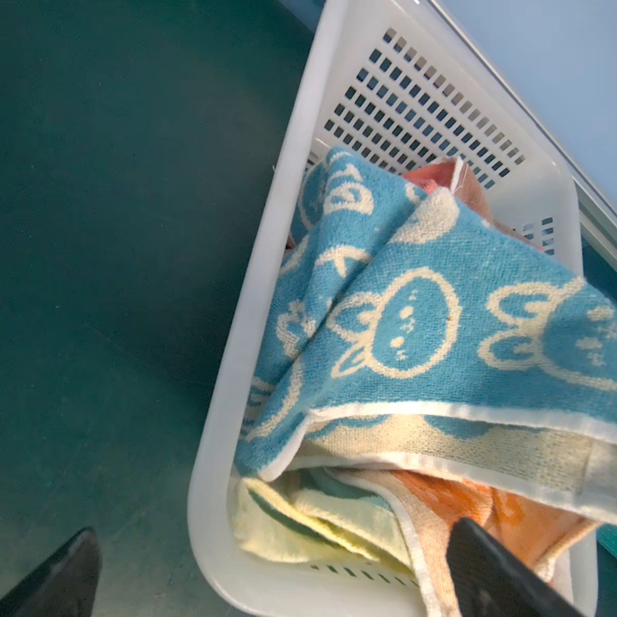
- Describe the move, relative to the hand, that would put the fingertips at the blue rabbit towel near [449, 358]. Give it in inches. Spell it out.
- right by three inches / up by zero inches / forward by three inches
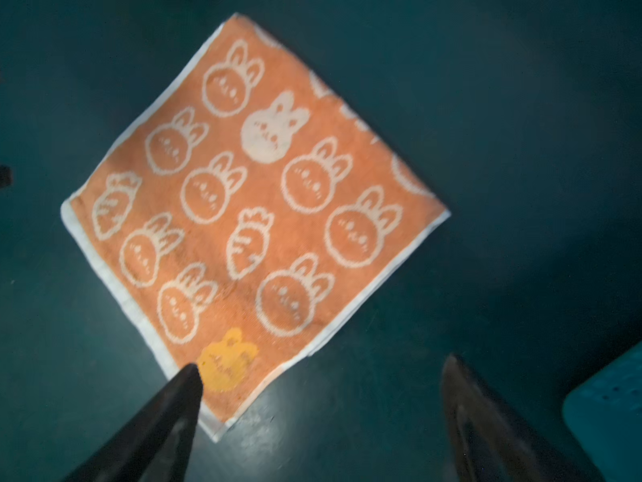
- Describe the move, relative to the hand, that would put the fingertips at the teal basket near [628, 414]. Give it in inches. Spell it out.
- right by seven inches / down by three inches / forward by one inch
